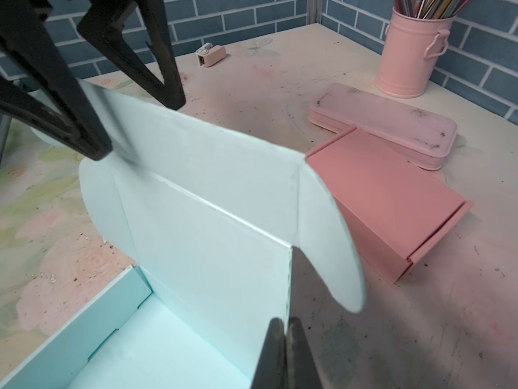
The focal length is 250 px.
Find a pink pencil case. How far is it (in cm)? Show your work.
Pixel: (381, 127)
Edge pixels: (317, 96), (451, 149)
Size in the image = √((451 − 317)² + (149 − 96)²) = 144 px
Real size ≈ 19.8 cm
Depth = focal length × real size / size in the image = 250 × 19.8 / 144 = 34.4 cm
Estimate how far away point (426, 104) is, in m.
0.437
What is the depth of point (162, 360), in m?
0.201
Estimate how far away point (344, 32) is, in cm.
68.6
